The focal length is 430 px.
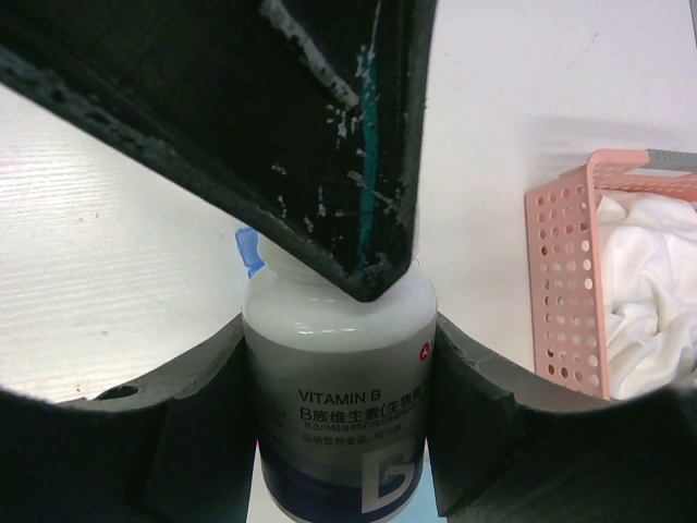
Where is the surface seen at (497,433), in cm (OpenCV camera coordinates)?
(2.4, 2.7, 6.7)

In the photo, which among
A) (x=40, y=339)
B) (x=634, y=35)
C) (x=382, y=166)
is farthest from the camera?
(x=634, y=35)

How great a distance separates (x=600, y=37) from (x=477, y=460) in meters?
0.515

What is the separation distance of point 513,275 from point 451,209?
0.085 metres

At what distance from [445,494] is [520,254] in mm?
326

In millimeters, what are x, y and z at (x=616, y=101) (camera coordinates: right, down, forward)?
(282, -169, 442)

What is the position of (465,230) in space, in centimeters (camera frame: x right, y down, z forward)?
(10.4, -2.9, 37.7)

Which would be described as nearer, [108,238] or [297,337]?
[297,337]

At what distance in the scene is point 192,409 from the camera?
73 millimetres

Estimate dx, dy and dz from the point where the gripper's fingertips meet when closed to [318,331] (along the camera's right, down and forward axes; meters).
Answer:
(-0.004, -0.002, -0.060)

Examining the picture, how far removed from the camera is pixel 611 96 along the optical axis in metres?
0.440

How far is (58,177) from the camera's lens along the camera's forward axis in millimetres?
286

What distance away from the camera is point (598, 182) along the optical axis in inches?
14.95

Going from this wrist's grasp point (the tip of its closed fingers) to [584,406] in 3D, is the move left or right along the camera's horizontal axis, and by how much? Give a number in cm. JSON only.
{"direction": "right", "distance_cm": 3.6}

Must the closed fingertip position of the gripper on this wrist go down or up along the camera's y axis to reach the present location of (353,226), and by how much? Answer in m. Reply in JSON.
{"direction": "up", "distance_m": 0.023}

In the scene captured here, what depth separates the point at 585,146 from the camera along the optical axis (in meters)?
0.425

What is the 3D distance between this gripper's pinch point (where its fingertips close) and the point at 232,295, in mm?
185

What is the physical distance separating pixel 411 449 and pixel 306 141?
3.36 inches

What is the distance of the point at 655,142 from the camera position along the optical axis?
0.453 metres

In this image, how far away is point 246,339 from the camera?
0.106 meters

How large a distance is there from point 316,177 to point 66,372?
29.6 cm

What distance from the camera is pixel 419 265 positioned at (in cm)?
36.1

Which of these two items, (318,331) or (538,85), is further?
(538,85)

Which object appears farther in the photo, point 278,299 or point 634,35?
point 634,35

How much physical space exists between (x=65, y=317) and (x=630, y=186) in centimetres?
48.2

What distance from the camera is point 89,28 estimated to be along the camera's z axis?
4.7 centimetres

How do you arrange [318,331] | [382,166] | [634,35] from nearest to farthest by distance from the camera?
[382,166] < [318,331] < [634,35]
